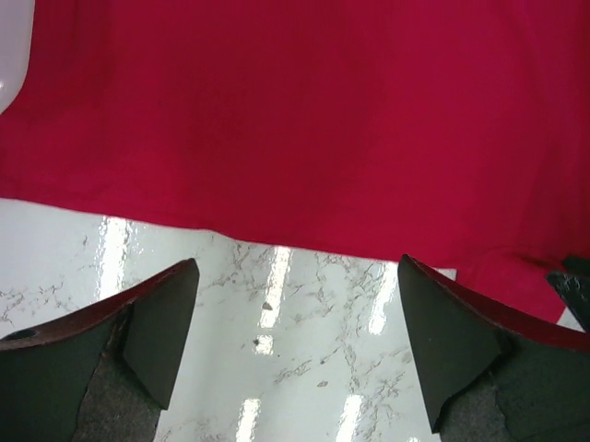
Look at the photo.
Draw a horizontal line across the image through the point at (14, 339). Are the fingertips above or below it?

above

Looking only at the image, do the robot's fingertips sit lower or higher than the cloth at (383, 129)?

lower

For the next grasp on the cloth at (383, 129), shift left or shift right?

right

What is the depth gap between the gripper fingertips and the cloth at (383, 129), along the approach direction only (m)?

0.169 m

